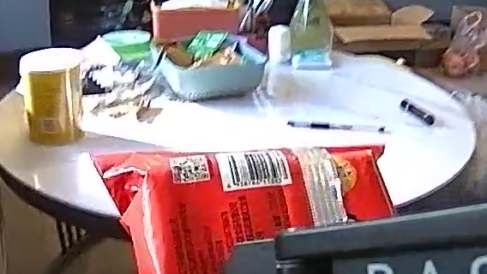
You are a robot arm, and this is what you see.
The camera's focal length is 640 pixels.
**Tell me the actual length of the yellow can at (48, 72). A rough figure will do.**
around 14 cm

